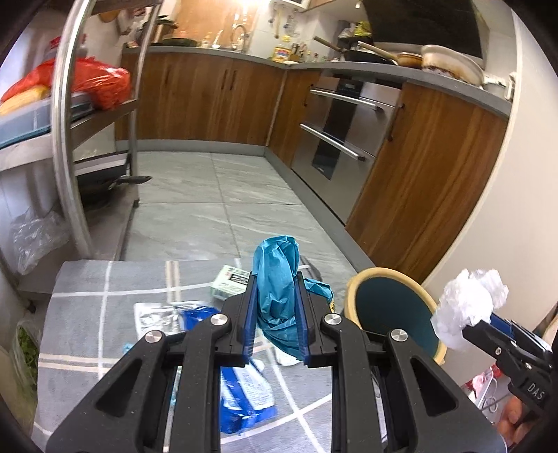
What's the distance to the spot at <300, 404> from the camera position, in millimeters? Roughly 210 mm.
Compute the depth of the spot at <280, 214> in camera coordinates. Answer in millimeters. It's about 1043 mm away.
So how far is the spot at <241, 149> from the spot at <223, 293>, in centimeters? Looks like 147.2 cm.
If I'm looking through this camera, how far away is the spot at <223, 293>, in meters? Depth: 0.304 m.
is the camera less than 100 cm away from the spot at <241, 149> No.
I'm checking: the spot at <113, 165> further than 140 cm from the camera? No.
